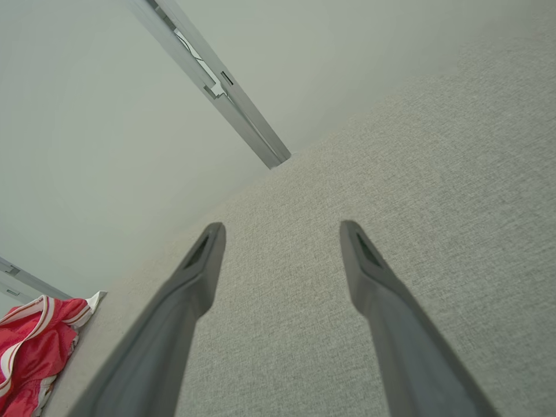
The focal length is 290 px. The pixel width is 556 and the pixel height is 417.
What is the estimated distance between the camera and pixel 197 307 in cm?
8.1

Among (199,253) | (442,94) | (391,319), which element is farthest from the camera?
(442,94)

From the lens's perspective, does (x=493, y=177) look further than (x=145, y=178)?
No

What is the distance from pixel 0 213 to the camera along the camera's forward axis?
843mm

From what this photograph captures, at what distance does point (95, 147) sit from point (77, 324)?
459 millimetres

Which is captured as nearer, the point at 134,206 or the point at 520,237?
the point at 520,237

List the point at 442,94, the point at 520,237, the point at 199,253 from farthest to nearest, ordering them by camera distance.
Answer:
the point at 442,94, the point at 520,237, the point at 199,253

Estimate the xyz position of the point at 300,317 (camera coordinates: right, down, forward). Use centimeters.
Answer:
(1.8, 8.4, 22.1)

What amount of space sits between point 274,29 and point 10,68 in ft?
1.992

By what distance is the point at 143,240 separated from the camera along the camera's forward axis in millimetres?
920

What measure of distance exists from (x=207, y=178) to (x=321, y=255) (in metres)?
0.606

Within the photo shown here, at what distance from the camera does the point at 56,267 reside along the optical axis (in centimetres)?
98.5

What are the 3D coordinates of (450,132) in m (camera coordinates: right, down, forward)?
(0.156, -0.069, 0.259)

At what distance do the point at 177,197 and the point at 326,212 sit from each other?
0.642 m

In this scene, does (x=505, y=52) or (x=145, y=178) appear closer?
(x=505, y=52)

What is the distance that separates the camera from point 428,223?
0.209 m

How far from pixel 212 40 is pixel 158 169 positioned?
0.359m

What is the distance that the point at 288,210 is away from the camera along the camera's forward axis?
32.9 centimetres

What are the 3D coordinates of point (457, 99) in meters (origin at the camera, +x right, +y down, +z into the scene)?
(0.180, -0.110, 0.286)

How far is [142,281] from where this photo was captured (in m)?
0.461

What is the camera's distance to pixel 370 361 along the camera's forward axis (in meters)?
0.174

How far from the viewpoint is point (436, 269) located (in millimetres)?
185

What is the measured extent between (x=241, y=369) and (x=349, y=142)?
275mm
